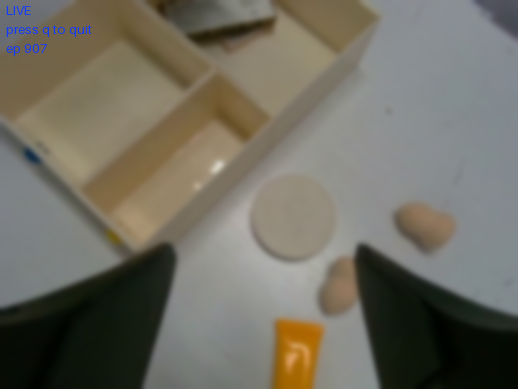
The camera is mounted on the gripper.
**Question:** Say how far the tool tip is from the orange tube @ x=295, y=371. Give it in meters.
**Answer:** Roughly 0.207 metres.

